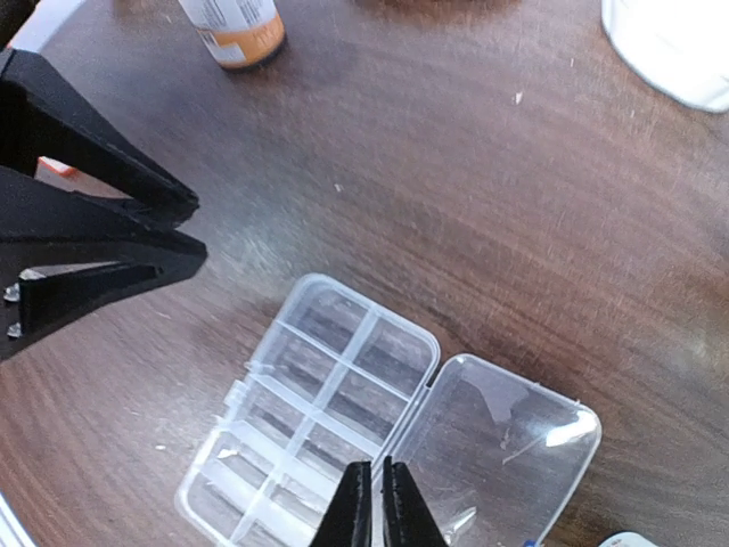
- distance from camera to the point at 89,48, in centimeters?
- Its depth is about 28.8 cm.
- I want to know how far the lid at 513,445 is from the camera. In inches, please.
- Maybe 5.7 in.
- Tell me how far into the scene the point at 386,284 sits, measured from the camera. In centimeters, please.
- Looks like 17.1 cm.
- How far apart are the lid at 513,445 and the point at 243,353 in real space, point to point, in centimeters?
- Approximately 12.7 cm.
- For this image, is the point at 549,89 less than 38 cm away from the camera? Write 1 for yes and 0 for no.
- 1
